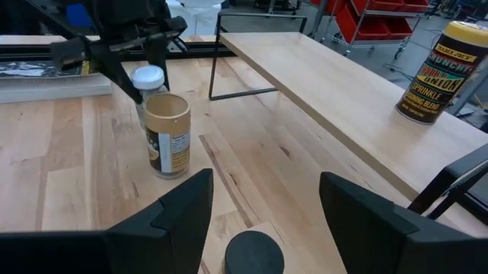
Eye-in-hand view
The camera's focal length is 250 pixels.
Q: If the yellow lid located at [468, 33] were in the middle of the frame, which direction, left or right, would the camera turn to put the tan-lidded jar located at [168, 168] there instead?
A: Left
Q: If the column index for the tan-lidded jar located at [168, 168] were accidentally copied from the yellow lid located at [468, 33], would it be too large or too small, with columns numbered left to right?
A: Too large
